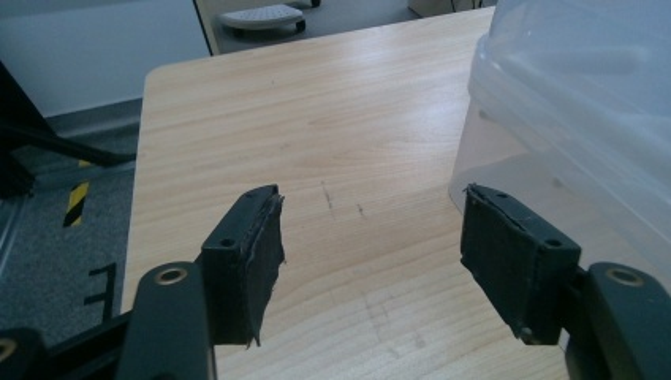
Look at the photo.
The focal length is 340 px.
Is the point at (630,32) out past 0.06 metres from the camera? yes
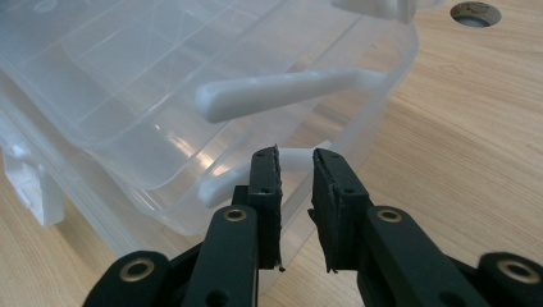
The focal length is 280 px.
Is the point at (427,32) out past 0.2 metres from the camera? yes
